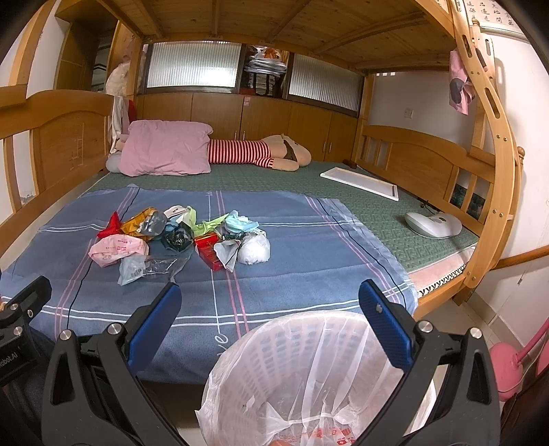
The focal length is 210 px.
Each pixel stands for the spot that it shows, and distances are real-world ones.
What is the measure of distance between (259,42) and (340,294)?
5.449 feet

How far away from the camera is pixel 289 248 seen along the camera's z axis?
0.510m

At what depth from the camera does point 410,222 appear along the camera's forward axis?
698mm

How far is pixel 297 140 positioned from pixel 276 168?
0.578m

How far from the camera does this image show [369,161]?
5.448 ft

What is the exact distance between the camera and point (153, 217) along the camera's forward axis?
0.389 m

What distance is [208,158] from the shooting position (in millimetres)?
1140

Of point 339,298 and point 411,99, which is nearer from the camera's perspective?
point 339,298

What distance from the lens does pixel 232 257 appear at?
0.364 m

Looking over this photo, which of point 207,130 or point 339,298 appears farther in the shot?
point 207,130

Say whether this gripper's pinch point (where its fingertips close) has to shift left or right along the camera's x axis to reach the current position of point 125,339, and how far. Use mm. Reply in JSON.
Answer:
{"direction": "left", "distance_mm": 57}

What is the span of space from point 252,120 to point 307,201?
40.11 inches

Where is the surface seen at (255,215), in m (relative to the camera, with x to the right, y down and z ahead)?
(-0.050, -0.021, 0.644)

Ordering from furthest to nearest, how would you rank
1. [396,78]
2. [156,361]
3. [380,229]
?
[396,78] → [380,229] → [156,361]

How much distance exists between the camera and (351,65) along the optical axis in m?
1.355

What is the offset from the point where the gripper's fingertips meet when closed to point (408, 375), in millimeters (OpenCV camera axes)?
(41, 10, -88)

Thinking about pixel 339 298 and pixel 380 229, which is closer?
pixel 339 298

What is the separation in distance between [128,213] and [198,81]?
1278 millimetres

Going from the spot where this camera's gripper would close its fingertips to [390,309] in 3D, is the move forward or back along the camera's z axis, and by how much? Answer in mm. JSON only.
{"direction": "back", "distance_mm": 51}

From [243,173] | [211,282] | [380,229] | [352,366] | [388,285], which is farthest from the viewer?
[243,173]

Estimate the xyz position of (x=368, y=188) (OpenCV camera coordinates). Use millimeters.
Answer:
(577, -207, 1153)

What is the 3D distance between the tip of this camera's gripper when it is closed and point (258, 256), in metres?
0.292

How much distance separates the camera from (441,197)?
0.988 meters

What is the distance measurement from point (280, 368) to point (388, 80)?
2.072 meters

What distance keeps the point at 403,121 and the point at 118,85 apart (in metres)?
2.180

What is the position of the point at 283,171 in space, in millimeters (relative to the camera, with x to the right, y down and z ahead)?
(69, -302, 1221)

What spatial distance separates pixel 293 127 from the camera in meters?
1.581
